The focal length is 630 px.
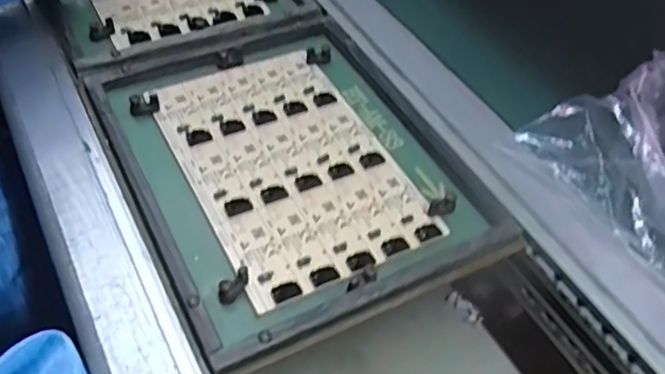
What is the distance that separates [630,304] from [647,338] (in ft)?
0.068

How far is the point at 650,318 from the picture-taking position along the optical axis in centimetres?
35.7

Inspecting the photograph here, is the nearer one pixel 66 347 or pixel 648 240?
pixel 66 347

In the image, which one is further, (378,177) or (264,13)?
(264,13)

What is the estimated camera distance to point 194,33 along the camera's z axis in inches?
19.05

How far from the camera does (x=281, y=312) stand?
338mm

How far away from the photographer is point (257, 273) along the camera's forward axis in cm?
35.2

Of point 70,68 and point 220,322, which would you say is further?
point 70,68

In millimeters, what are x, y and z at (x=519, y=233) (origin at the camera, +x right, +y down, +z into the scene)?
(112, 28, 382)

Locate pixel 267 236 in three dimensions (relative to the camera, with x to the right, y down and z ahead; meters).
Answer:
(-0.039, 0.029, 0.371)

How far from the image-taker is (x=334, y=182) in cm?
40.2

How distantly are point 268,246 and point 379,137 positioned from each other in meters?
0.123

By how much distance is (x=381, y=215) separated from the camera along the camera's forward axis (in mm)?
391

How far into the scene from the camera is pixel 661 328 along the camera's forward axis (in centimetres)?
35.4

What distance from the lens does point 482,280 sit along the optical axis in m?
0.481

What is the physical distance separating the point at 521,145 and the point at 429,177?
2.50 inches

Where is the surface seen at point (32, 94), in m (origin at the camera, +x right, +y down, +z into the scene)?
(-0.210, -0.065, 0.428)

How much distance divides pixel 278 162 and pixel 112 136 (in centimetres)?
11.2

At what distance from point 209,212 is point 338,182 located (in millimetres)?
84

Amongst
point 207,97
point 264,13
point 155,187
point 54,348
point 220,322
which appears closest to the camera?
point 54,348

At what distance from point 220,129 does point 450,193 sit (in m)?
0.159

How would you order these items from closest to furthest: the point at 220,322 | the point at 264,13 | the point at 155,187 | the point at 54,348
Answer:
the point at 54,348, the point at 220,322, the point at 155,187, the point at 264,13

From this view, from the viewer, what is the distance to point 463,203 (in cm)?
39.6
